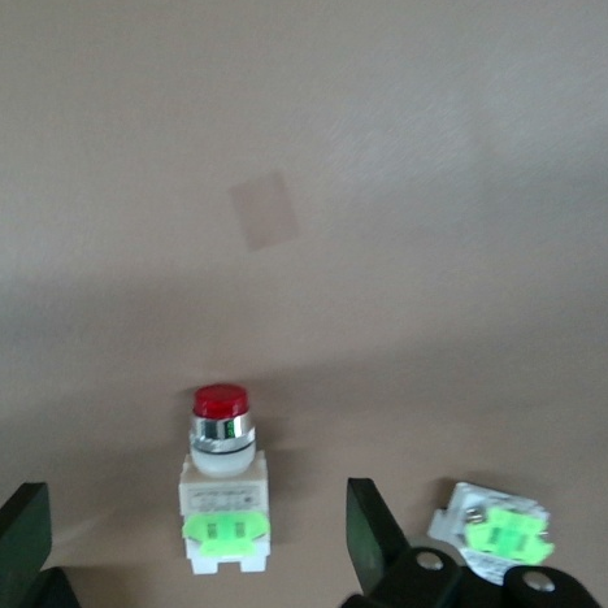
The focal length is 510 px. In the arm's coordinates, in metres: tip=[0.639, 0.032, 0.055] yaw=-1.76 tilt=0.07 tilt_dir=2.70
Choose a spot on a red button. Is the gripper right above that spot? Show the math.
Red button: at (226, 486)
Going straight down, the gripper lands at: (209, 438)
Error right in the image ≈ 0.007 m
Error up in the image ≈ -0.021 m
Image right, in the arm's axes = (cos(yaw), sin(yaw)) = (cos(-1.76), sin(-1.76)) = (-0.188, -0.982)
Image up, in the arm's axes = (-sin(yaw), cos(yaw)) = (0.982, -0.188)
Move = error right × image right + error up × image up = 0.007 × (-0.188, -0.982) + (-0.021) × (0.982, -0.188) = (-0.022, -0.003) m
Goal = tip + move = (0.639, 0.032) + (-0.022, -0.003) = (0.617, 0.029) m
Distance to move = √((-0.022)² + (-0.003)²) = 0.022 m
Lined up (within 0.02 m)? 0.022 ≥ 0.02, so no
